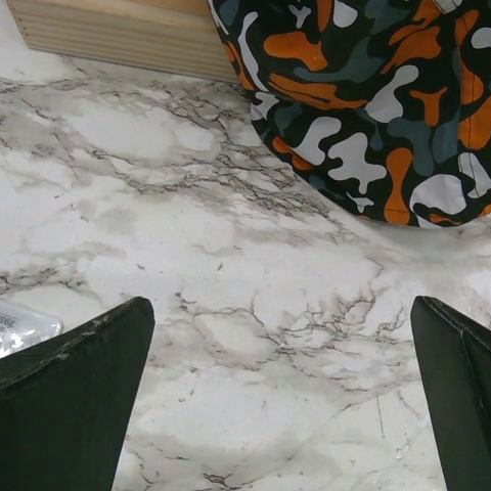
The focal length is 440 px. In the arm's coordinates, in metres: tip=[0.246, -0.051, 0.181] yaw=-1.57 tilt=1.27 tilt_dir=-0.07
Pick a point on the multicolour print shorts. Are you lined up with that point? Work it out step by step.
Multicolour print shorts: at (411, 92)
Where the gripper would land if it went straight down: (239, 370)
Gap right in the image ≈ 0.093 m
Gap up in the image ≈ 0.163 m
Image right, in the arm's axes = (cos(yaw), sin(yaw)) = (cos(-1.57), sin(-1.57)) = (0.001, -1.000)
Image up, in the arm's axes = (-sin(yaw), cos(yaw)) = (1.000, 0.001)
Move = gap right × image right + gap up × image up = 0.093 × (0.001, -1.000) + 0.163 × (1.000, 0.001) = (0.163, -0.093) m
Target = tip + move = (0.246, -0.051) + (0.163, -0.093) = (0.409, -0.144) m
Length of the move = √(0.163² + (-0.093)²) = 0.188 m
Lined up (within 0.02 m)? 0.188 ≥ 0.02, so no
